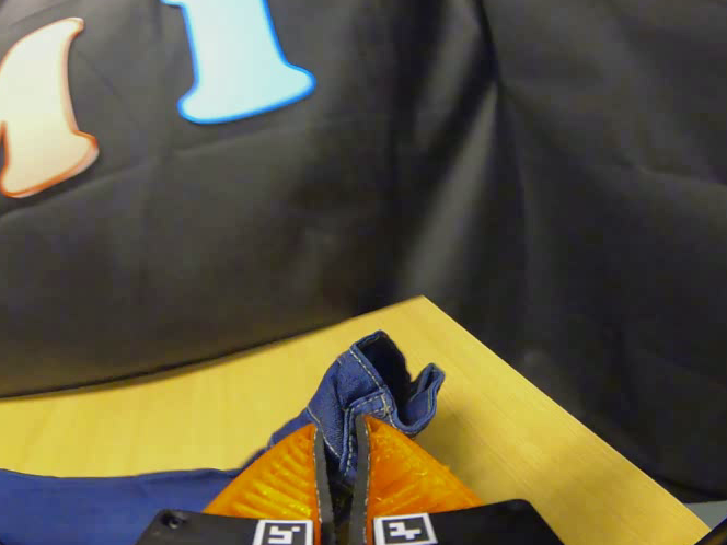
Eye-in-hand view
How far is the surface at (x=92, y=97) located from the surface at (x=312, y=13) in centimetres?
27.6 cm
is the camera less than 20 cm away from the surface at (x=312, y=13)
no
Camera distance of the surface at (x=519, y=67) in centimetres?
44.1 cm
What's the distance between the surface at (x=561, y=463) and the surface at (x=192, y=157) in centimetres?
47.3 cm
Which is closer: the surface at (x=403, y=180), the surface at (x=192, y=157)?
the surface at (x=192, y=157)
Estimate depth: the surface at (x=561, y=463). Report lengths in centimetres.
22.0 cm
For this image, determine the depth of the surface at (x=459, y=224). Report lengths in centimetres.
53.1 cm
